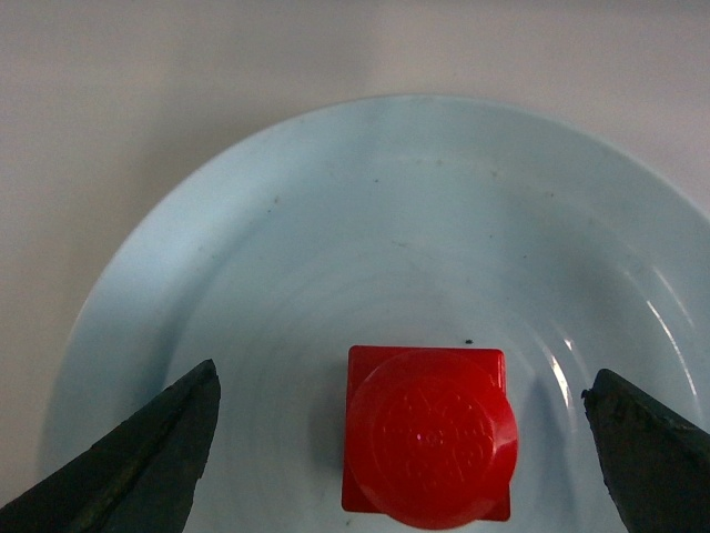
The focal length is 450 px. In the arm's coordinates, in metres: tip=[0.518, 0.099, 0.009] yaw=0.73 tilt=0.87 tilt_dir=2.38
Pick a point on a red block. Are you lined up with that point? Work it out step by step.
Red block: at (427, 435)
Going straight down, the gripper lands at: (402, 373)
Offset right in the picture ≈ 0.004 m
Offset up in the picture ≈ -0.013 m
Picture right, in the arm's axes = (cos(yaw), sin(yaw)) = (cos(0.73), sin(0.73)) = (0.745, 0.667)
Picture up, in the arm's axes = (-sin(yaw), cos(yaw)) = (-0.667, 0.745)
Move = offset right × picture right + offset up × picture up = 0.004 × (0.745, 0.667) + (-0.013) × (-0.667, 0.745) = (0.012, -0.007) m
Goal = tip + move = (0.518, 0.099) + (0.012, -0.007) = (0.530, 0.092) m
Length of the move = √(0.012² + (-0.007)²) = 0.014 m
Lined up (within 0.02 m)? 0.014 < 0.02, so yes
